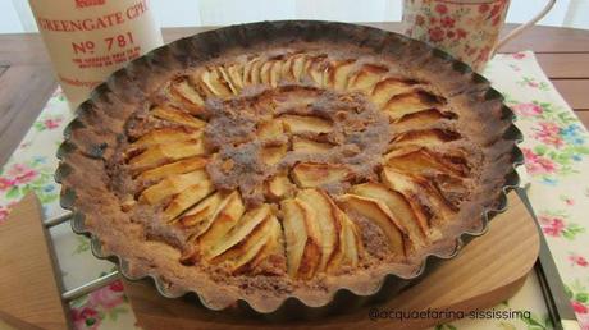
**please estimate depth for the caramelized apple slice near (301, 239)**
16.7 inches

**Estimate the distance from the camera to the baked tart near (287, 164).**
18.6 inches

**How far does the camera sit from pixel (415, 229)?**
17.1 inches

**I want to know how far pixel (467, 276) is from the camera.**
17.3 inches

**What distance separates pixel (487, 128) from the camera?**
19.7 inches

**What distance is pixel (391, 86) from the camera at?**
21.2 inches

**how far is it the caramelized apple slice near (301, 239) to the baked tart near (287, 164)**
2.5 inches

